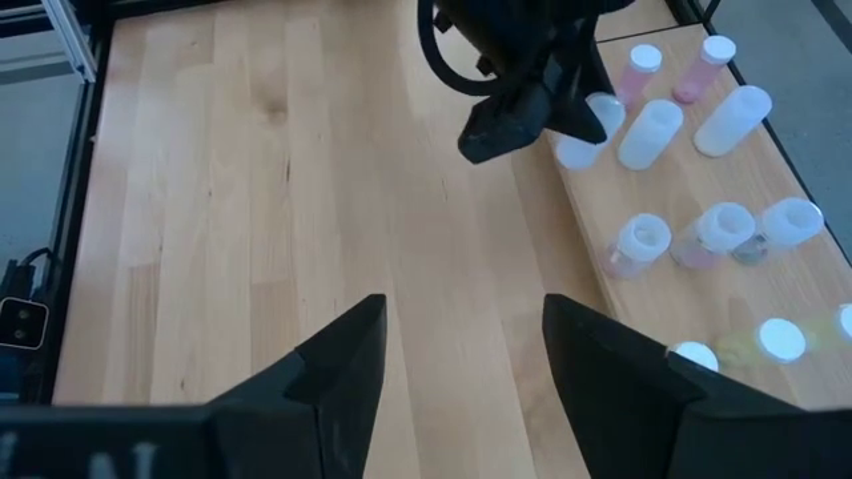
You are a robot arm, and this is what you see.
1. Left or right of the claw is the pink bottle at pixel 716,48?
Right.
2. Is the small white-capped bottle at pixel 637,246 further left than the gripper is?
Nope.
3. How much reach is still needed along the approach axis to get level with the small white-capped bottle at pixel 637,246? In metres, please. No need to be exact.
Approximately 0.19 metres.
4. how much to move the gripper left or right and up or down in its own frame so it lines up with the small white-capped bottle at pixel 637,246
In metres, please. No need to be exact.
0.14 metres right, 0.06 metres down.
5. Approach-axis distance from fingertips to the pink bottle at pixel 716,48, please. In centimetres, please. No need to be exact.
Approximately 31 centimetres.
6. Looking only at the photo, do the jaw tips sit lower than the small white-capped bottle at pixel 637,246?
Yep.
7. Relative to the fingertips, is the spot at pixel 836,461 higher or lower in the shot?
Lower.
